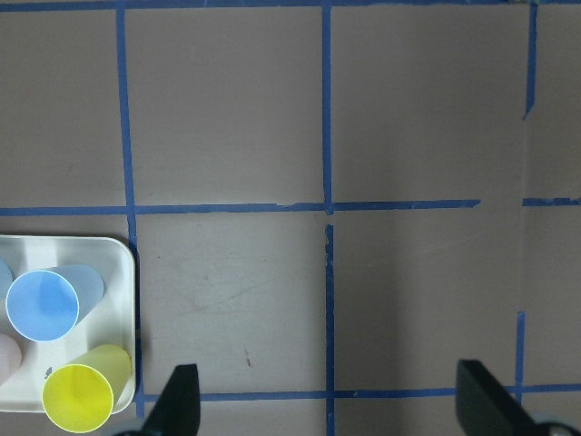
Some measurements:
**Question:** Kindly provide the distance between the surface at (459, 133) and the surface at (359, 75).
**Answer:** about 13.9 centimeters

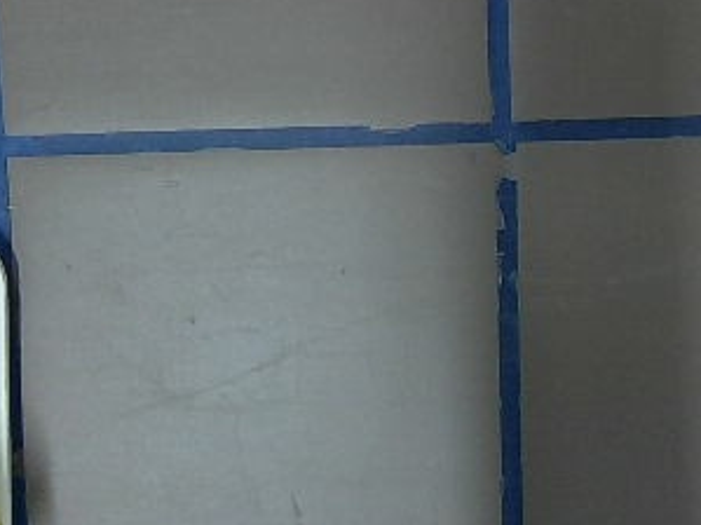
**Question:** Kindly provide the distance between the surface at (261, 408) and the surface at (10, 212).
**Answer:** about 15.1 centimeters

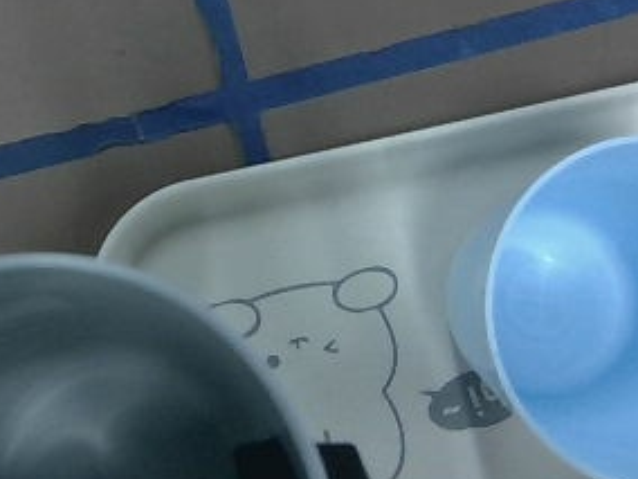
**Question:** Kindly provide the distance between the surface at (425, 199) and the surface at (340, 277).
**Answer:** about 3.4 centimeters

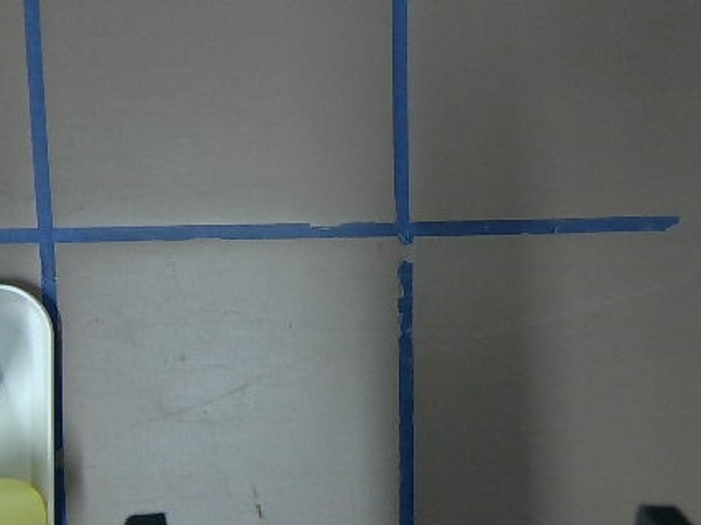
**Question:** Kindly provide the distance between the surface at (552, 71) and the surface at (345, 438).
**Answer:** about 28.3 centimeters

